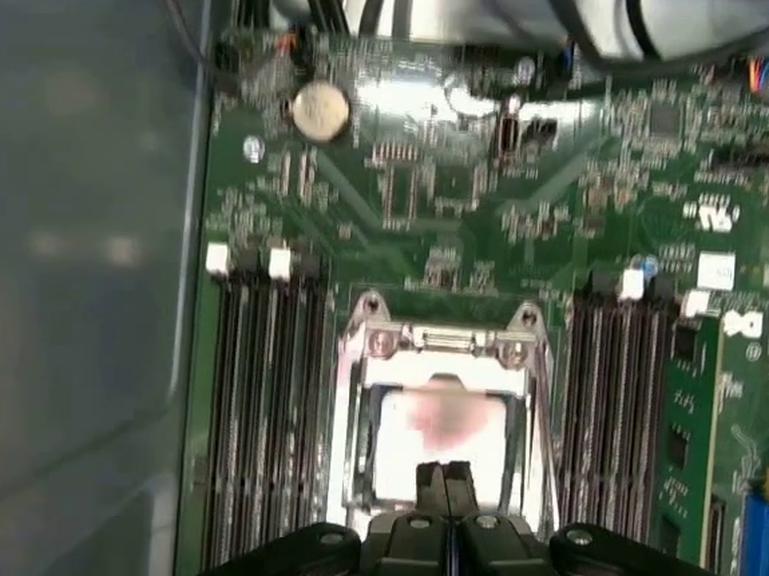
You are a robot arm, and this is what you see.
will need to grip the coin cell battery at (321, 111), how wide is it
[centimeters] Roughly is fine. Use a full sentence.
The width across the coin cell battery at (321, 111) works out to 2 cm.

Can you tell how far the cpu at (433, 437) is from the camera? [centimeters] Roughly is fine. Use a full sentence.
From the lens, the cpu at (433, 437) is about 18 cm away.

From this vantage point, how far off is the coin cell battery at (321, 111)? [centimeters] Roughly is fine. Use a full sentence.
The coin cell battery at (321, 111) is at a depth of 18 cm.

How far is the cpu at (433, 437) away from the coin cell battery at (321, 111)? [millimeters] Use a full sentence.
The vector from the cpu at (433, 437) to the coin cell battery at (321, 111) has a length of 120 mm.

